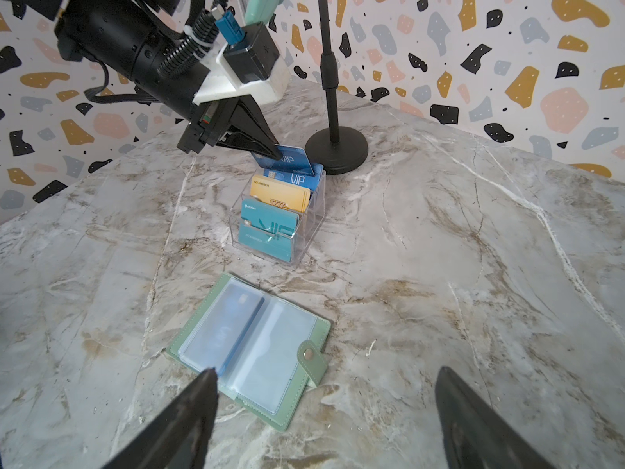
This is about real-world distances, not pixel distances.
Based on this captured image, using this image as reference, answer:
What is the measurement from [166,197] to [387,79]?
474mm

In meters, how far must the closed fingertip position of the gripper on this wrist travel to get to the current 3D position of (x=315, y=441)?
0.189

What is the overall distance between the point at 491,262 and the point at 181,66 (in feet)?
1.244

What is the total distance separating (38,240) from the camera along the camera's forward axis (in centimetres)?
45.8

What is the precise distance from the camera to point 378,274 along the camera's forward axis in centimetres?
32.1

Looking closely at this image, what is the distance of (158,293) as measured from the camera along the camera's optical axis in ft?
1.174

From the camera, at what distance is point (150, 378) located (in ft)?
0.969

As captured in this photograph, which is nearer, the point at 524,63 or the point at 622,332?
the point at 622,332

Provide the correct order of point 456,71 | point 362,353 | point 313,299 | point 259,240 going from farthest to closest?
point 456,71 > point 259,240 > point 313,299 > point 362,353

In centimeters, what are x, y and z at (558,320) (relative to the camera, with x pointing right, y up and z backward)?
(25.4, -8.3, -25.7)

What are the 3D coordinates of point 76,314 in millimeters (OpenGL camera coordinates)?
(-303, -96, -360)

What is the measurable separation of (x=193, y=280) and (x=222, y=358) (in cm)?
11.9

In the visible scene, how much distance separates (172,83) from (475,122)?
475mm

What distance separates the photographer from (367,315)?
0.293m

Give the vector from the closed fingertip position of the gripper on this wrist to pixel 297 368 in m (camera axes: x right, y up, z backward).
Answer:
(-0.018, -0.077, -0.174)

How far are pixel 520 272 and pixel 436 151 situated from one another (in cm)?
22.5

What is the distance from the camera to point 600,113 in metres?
0.335

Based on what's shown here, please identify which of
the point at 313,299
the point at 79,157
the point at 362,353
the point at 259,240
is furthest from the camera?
the point at 79,157

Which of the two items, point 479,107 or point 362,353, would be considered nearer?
point 362,353

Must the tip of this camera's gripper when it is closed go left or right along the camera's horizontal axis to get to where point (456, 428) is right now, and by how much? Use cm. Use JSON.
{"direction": "right", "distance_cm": 4.0}

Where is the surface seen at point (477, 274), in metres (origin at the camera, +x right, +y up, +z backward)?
(0.196, -0.044, -0.300)

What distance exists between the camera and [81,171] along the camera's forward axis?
0.599m

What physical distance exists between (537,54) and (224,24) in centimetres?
42.1

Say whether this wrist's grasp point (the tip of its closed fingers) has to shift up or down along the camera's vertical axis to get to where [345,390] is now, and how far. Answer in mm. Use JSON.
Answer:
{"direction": "down", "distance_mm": 93}

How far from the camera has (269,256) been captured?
0.362 metres

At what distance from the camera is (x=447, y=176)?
39.6cm

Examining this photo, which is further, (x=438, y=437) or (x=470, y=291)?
(x=470, y=291)
